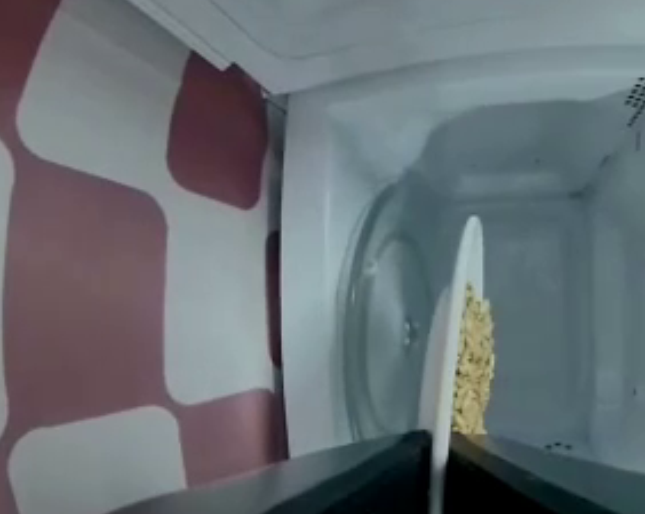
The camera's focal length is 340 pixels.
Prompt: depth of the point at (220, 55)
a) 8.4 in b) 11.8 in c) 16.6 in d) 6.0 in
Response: d

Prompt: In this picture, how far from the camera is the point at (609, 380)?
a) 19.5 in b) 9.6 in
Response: b

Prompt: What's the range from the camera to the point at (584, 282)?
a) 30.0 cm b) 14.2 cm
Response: a

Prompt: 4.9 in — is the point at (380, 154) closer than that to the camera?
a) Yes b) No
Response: b

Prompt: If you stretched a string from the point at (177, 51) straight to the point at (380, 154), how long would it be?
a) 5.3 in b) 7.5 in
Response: a

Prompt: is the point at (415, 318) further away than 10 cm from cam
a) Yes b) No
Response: a

